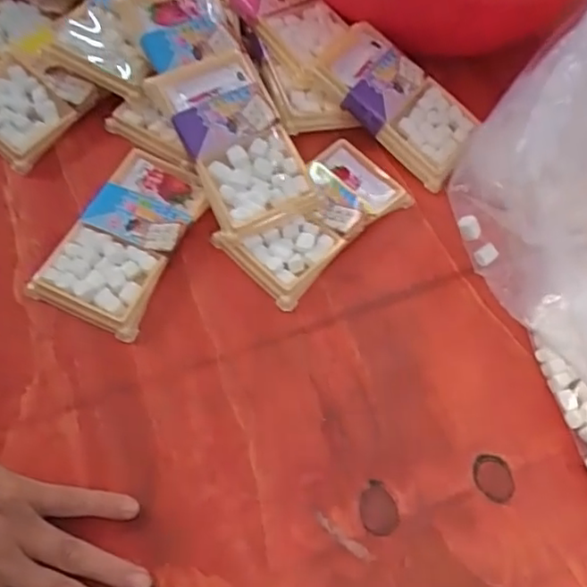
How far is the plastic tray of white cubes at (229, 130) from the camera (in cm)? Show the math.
Edges: (190, 64), (273, 215)
True size: about 12.3 cm
Apparent size = sqrt((273 - 190)^2 + (215 - 64)^2) = 172 px
Focal length: about 640 px
Distance = focal length * true size / apparent size = 640 * 12.3 / 172 = 45.8 cm
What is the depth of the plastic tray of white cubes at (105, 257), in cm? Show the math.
Edges: (163, 160), (78, 316)
True size: about 12.4 cm
Apparent size = sqrt((163 - 78)^2 + (316 - 160)^2) = 178 px
Distance = focal length * true size / apparent size = 640 * 12.4 / 178 = 44.6 cm
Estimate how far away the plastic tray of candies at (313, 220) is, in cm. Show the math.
Edges: (250, 276), (375, 165)
True size: about 12.3 cm
Apparent size = sqrt((375 - 250)^2 + (276 - 165)^2) = 167 px
Distance = focal length * true size / apparent size = 640 * 12.3 / 167 = 47.1 cm
